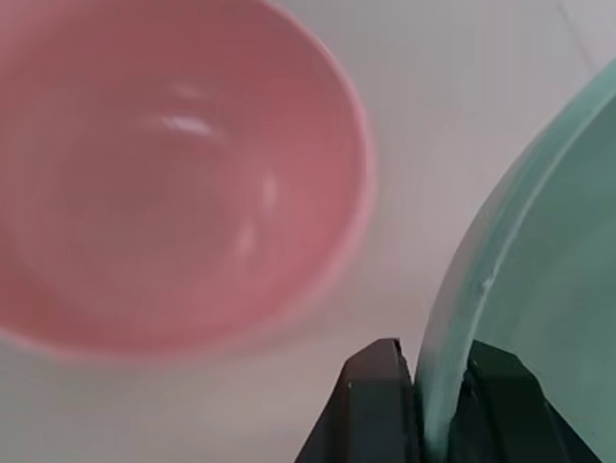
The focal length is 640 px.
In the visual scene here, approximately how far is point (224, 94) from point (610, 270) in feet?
0.498

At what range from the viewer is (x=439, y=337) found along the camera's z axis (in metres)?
0.072

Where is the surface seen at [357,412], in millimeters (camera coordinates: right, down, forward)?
(5, 20, 68)

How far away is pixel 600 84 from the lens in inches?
2.78

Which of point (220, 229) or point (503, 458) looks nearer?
point (503, 458)

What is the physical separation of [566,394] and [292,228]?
127 millimetres

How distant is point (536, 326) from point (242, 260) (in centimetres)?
12.6

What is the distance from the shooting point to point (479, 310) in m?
0.071

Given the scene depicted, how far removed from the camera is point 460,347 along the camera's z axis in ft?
0.231

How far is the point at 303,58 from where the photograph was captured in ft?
0.722

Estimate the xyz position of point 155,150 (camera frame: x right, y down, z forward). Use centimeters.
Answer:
(-5.2, -2.7, 22.8)

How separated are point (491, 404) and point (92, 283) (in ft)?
0.541

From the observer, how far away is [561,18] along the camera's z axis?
32.1 cm

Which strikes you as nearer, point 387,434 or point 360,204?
point 387,434

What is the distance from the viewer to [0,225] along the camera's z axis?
200 mm

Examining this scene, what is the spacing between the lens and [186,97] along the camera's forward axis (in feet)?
0.744

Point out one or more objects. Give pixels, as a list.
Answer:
- pink bowl (116, 152)
